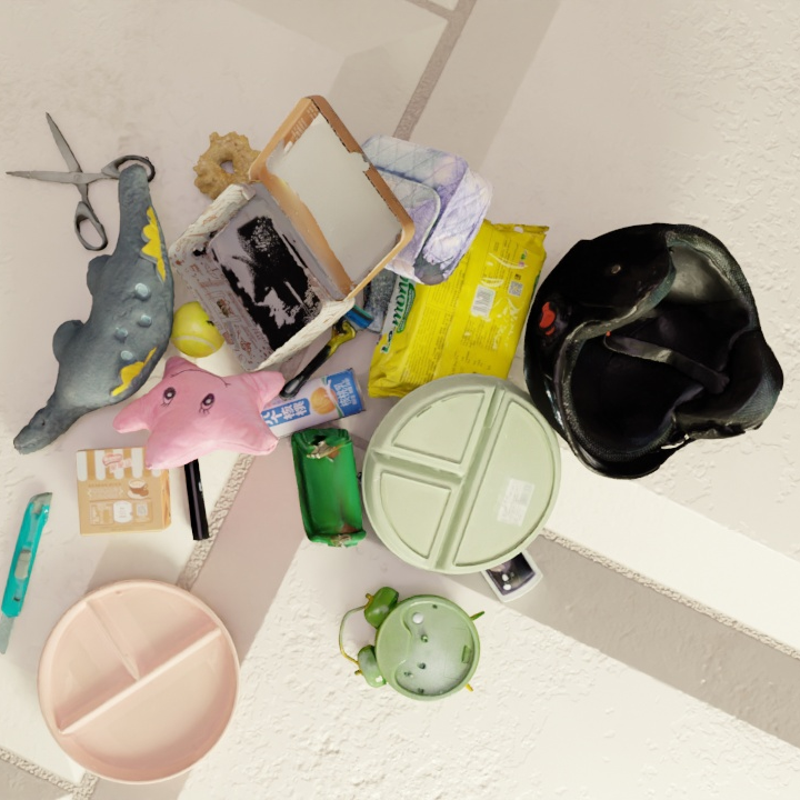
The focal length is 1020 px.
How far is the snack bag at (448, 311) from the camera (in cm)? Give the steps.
Opposite edges: (369, 394), (548, 229)
Physical span across the line of sight ≈ 27.2 cm
Span in pixels = √((548 − 369)² + (394 − 229)²) = 243 px
Depth = focal length × physical span / span in pixels = 1020 × 27.2 / 243 = 114.2 cm
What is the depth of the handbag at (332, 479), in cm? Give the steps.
Opposite edges: (320, 428), (337, 546)
Physical span across the line of sight ≈ 13.2 cm
Span in pixels = √((337 − 320)² + (546 − 428)²) = 119 px
Depth = focal length × physical span / span in pixels = 1020 × 13.2 / 119 = 113.1 cm
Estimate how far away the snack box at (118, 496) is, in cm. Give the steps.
Opposite edges: (77, 490), (169, 490)
Physical span across the line of sight ≈ 10.4 cm
Span in pixels = 169 − 77 = 92 px
Depth = focal length × physical span / span in pixels = 1020 × 10.4 / 92 = 115.3 cm
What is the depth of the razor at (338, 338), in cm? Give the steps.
Opposite edges: (278, 395), (367, 310)
Physical span across the line of sight ≈ 13.8 cm
Span in pixels = √((367 − 278)² + (395 − 310)²) = 123 px
Depth = focal length × physical span / span in pixels = 1020 × 13.8 / 123 = 114.4 cm
